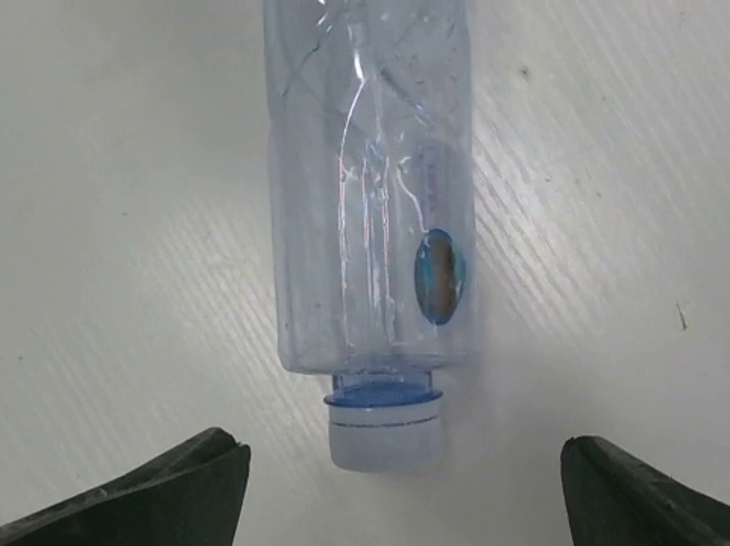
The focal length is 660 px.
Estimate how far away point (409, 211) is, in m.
0.208
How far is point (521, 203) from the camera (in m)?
0.205
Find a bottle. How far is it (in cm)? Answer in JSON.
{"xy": [366, 56], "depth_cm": 20.4}
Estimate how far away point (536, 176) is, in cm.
20.4
